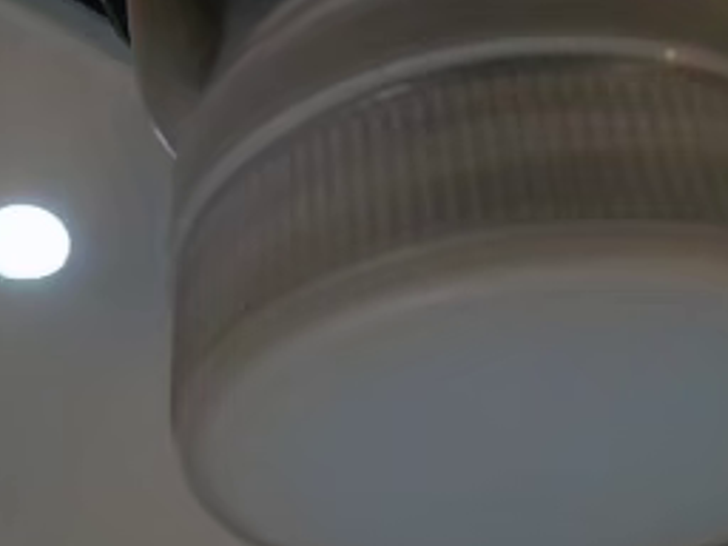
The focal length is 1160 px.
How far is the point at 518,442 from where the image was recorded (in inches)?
2.62

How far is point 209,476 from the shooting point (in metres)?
0.068

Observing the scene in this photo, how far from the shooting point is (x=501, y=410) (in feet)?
0.209

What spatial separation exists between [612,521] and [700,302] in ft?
0.072

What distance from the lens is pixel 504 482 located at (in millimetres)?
70

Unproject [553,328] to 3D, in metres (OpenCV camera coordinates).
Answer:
(0.009, 0.003, 0.058)

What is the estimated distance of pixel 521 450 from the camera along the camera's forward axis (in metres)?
0.067

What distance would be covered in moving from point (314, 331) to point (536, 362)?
12 mm

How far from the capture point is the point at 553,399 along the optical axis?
0.063m

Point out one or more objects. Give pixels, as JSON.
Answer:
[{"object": "white-capped jar", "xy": [518, 206]}]

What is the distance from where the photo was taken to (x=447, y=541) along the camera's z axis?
0.075m

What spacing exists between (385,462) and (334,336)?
12 mm

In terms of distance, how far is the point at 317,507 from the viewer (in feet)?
0.233

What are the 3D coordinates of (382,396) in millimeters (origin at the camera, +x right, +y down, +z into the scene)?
(1, 6, 62)
